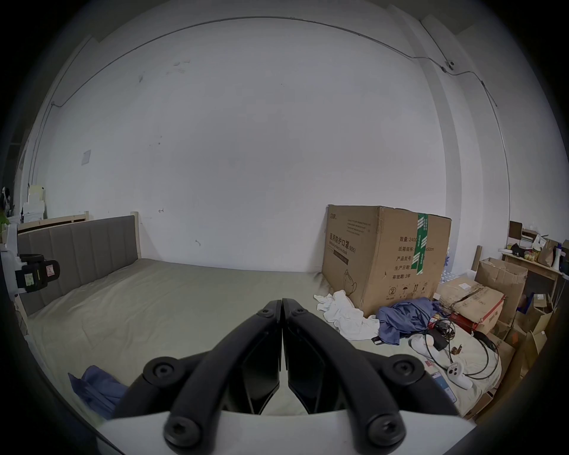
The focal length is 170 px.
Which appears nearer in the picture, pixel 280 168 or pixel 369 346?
pixel 369 346

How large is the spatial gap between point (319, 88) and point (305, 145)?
554mm

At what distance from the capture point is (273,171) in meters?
1.106

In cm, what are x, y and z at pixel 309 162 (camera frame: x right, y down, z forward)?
(17.6, -45.8, 111.3)

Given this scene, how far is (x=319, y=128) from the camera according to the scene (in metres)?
1.079

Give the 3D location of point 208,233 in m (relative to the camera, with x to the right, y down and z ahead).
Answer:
(-0.542, 0.040, 1.127)

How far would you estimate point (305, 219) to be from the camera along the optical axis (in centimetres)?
116.7

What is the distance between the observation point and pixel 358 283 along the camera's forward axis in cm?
67.4

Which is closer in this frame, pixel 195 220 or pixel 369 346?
pixel 369 346

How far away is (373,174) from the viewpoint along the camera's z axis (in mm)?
1150

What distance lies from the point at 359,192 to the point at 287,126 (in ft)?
2.348

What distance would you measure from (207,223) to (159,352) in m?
0.906

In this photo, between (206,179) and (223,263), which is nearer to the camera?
(206,179)

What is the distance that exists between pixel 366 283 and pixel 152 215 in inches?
58.59

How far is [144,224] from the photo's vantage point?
1069 mm

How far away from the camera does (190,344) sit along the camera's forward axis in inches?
16.29

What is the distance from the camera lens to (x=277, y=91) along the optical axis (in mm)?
1016

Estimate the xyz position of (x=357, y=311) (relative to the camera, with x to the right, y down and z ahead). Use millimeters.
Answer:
(308, 351, 611)

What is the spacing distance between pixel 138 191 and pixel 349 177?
1688mm

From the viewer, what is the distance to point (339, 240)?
939 mm

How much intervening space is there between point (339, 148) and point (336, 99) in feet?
1.475
